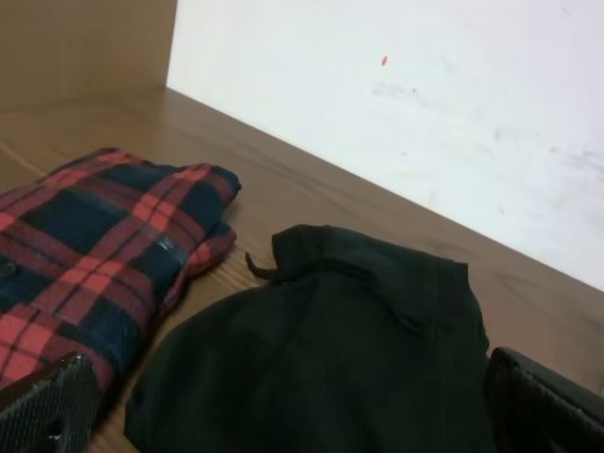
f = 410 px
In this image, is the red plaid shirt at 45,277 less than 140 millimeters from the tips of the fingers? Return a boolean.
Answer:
false
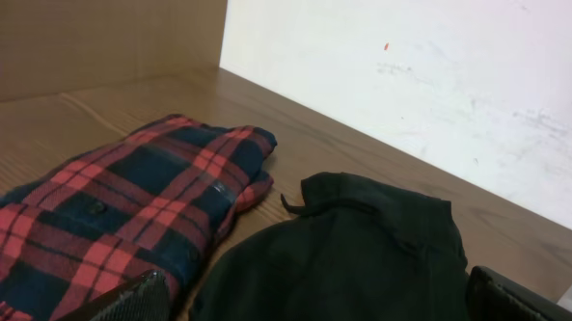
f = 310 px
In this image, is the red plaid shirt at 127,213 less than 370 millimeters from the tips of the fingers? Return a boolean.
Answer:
true
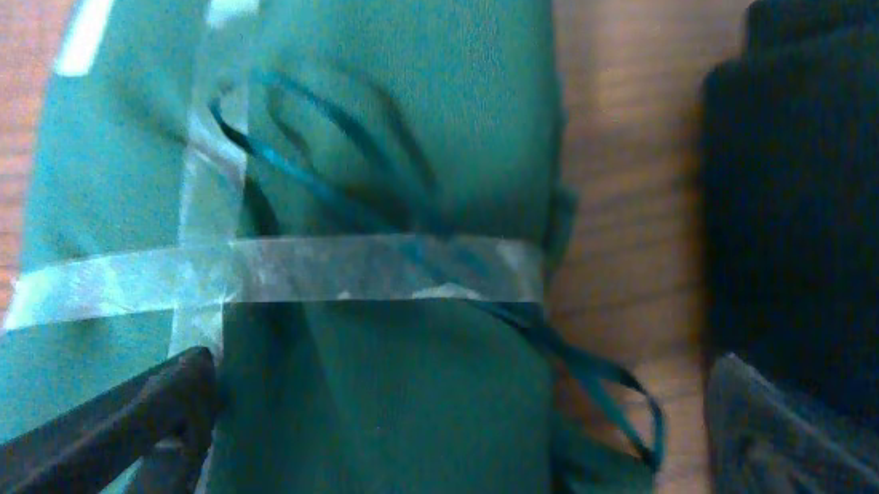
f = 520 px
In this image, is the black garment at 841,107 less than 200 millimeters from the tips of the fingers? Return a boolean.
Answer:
true
